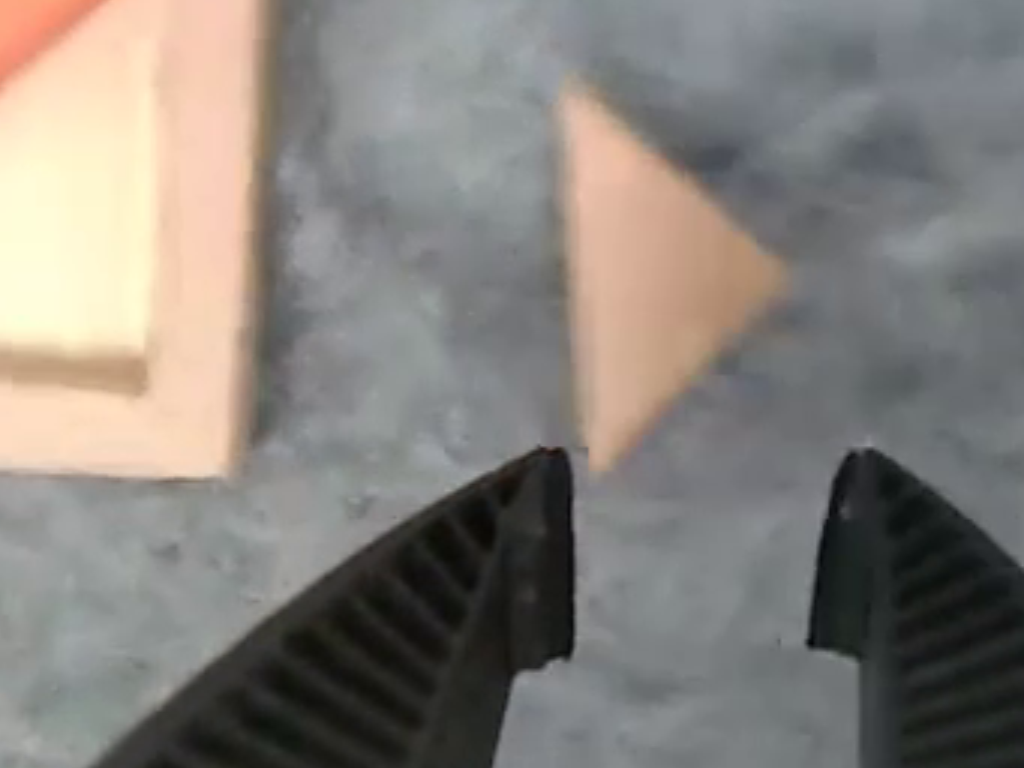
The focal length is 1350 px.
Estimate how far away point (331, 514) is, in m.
0.166
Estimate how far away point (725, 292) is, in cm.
15.7
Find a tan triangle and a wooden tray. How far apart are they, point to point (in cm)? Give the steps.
Tan triangle: at (674, 280), depth: about 15.7 cm
Wooden tray: at (13, 286), depth: about 15.8 cm
Difference in the image plane: about 7.7 cm
Depth difference = 15.8 - 15.7 = 0.1 cm
Distance = sqrt(difference in the image plane^2 + depth difference^2) = sqrt(7.7^2 + 0.1^2) = 7.7 cm
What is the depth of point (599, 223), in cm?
15.6
